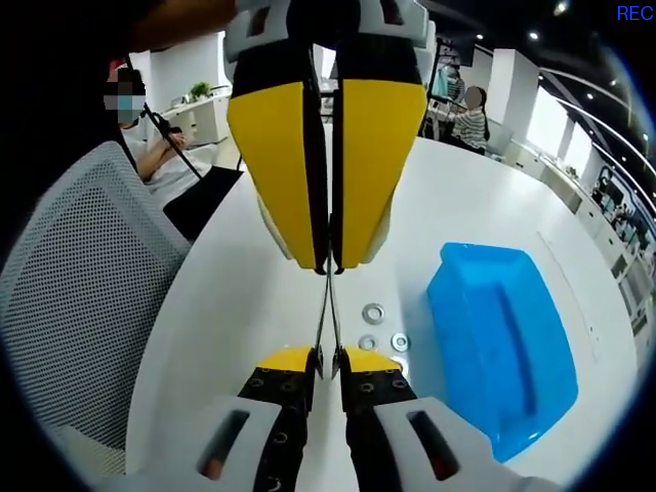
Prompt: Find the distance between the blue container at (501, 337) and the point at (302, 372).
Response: 19.1 cm

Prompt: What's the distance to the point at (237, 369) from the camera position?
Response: 12.8 cm

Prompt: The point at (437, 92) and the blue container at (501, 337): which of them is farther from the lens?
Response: The point at (437, 92)

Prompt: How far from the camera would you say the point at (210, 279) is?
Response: 18.0 cm

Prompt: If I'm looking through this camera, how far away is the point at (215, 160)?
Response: 88.2 cm

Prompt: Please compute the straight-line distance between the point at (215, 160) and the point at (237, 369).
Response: 104.1 cm

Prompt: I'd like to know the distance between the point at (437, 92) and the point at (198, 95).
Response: 331.0 cm

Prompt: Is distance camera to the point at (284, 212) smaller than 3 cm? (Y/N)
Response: N

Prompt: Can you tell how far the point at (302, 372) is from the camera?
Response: 8.0 cm

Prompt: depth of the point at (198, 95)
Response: 227.6 cm

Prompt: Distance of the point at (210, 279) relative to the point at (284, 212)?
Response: 17.0 cm

